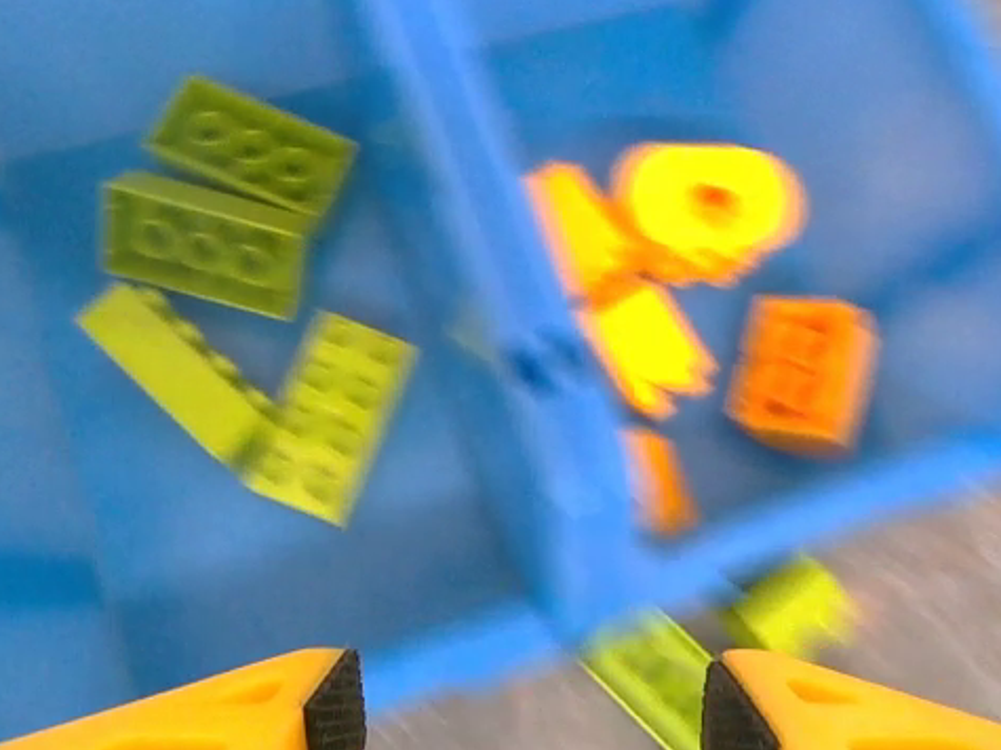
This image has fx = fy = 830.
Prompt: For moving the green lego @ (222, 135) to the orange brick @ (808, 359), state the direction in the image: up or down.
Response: Down

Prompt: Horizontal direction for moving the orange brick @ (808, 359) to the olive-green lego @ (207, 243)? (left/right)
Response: Left

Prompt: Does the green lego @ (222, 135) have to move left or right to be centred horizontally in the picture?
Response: Right

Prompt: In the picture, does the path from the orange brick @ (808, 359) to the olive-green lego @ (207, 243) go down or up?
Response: Up

